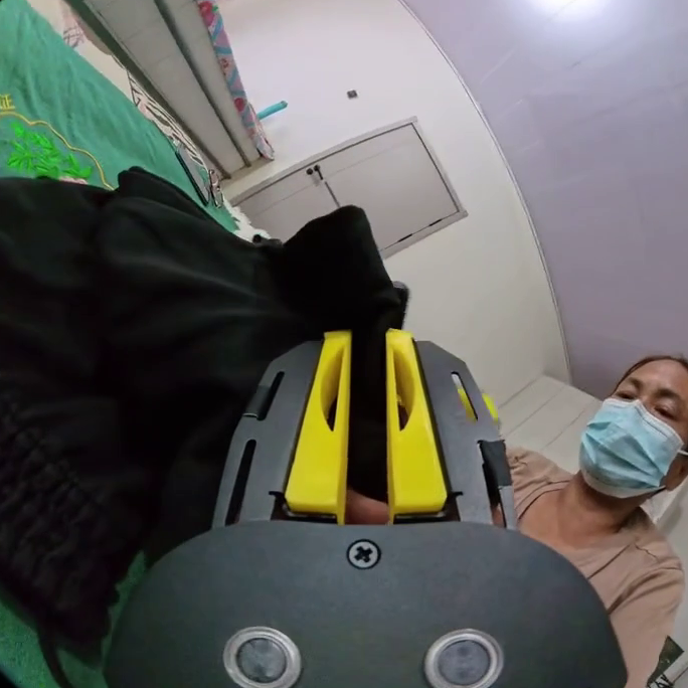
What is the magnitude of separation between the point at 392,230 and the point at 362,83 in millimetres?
1672

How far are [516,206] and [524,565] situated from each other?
3.59 metres

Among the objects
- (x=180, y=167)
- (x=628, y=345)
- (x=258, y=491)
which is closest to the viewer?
(x=258, y=491)

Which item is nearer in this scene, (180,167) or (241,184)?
(180,167)

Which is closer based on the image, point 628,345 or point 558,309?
point 628,345

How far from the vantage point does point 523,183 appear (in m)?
2.40

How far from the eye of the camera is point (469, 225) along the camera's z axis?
2620 millimetres

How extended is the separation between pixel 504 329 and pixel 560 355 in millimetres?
1132

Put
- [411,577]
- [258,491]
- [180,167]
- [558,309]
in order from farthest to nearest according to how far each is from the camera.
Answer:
[558,309] > [180,167] > [258,491] > [411,577]

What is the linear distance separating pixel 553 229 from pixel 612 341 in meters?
1.37

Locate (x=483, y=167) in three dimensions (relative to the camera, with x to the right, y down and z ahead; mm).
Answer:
(1486, -1946, 2494)

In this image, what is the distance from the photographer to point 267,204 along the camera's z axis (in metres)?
2.38

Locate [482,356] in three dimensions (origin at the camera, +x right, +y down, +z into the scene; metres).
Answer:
(1.546, 0.144, 2.928)

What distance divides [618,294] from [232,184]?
3799 millimetres

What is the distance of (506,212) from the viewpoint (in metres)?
2.62

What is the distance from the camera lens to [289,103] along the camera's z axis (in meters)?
2.15

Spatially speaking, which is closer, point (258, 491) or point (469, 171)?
point (258, 491)

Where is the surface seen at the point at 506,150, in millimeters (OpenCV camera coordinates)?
(1740, -2150, 2342)

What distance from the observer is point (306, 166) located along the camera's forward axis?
2.34m

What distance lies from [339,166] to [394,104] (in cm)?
97.8

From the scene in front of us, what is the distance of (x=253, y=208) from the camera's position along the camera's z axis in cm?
237.8

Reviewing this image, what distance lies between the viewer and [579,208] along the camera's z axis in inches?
73.17

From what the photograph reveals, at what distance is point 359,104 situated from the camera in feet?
7.35
